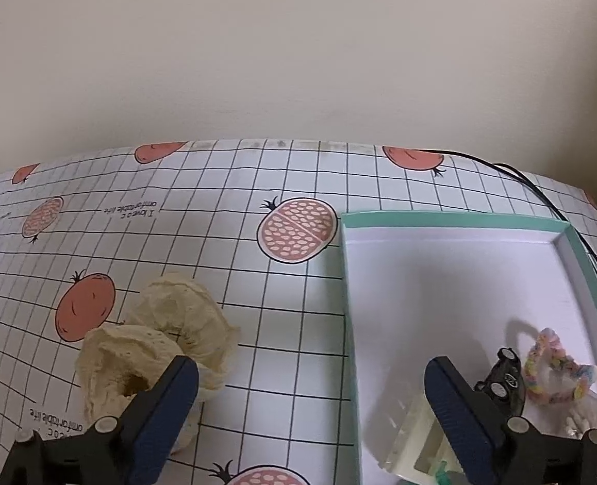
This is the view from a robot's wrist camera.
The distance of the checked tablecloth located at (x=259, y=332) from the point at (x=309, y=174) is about 6.3in.
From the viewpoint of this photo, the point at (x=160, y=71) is 12.6in away.
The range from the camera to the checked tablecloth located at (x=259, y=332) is 8.2in.
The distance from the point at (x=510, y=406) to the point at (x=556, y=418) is 3.7in.
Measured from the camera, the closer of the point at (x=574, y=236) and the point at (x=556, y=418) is the point at (x=556, y=418).
